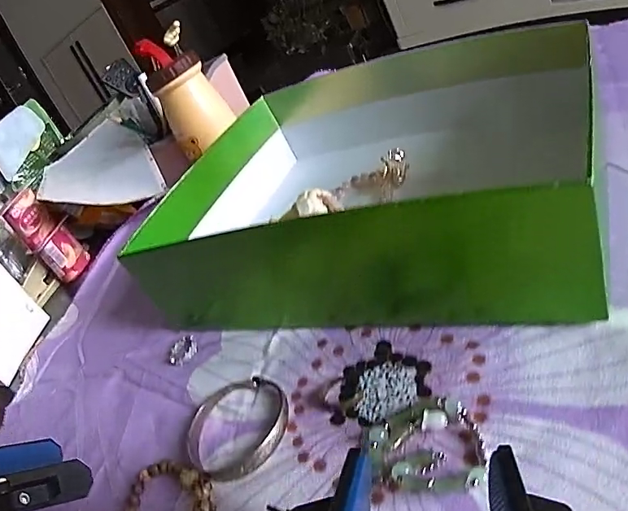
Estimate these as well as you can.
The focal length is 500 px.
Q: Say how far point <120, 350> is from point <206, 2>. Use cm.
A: 356.8 centimeters
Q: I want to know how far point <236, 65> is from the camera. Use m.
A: 3.415 meters
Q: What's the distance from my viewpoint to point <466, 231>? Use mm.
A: 183 millimeters
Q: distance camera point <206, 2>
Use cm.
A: 329.6 centimeters
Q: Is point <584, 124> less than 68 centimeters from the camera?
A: yes
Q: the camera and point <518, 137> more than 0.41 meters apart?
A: no
